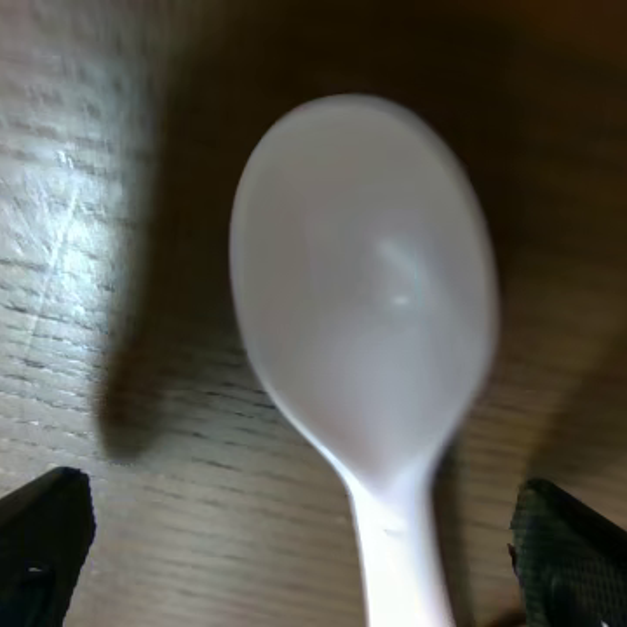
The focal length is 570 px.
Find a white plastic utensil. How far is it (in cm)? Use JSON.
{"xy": [363, 272], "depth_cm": 7.4}
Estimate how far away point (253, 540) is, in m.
0.113
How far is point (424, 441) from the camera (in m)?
0.088
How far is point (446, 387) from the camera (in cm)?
8.2
